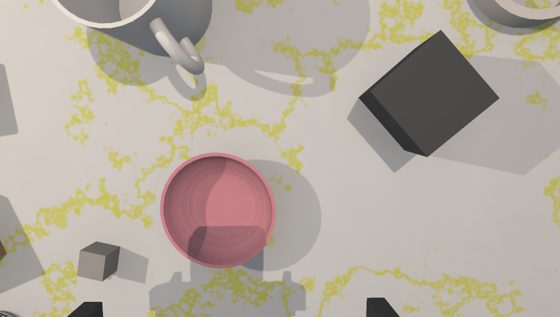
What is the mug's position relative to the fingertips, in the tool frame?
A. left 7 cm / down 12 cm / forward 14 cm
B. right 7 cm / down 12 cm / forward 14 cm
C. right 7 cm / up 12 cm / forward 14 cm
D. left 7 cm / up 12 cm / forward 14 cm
D
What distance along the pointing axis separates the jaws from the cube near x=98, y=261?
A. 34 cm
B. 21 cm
B
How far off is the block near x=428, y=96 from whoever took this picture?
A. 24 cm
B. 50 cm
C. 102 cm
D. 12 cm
A
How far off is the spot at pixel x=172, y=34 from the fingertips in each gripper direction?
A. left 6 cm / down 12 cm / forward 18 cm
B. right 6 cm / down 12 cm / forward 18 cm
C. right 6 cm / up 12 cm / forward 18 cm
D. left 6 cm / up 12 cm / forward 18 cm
D
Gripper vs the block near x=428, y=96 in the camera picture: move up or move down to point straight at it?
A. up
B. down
A
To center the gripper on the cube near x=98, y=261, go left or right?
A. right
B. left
B
